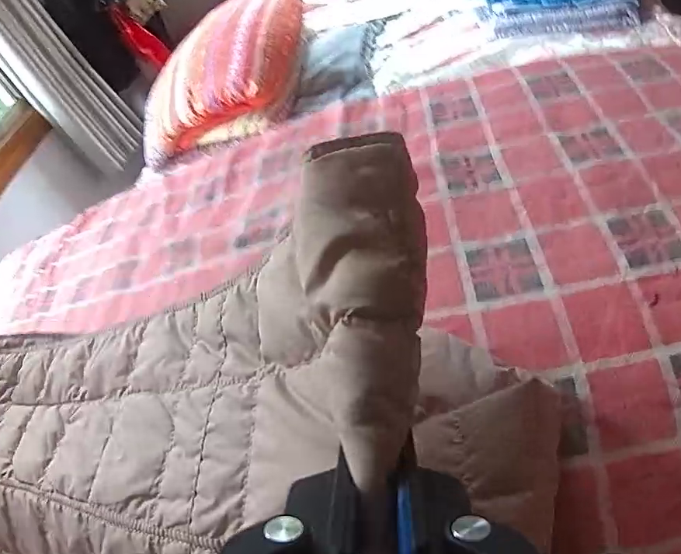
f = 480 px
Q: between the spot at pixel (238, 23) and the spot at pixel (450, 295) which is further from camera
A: The spot at pixel (238, 23).
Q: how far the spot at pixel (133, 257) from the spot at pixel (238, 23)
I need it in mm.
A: About 1083 mm.
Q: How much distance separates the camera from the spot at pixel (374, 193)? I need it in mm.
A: About 105 mm.
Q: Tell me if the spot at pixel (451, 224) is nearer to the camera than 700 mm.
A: Yes.
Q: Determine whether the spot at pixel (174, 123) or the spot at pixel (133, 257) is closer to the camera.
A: The spot at pixel (133, 257).
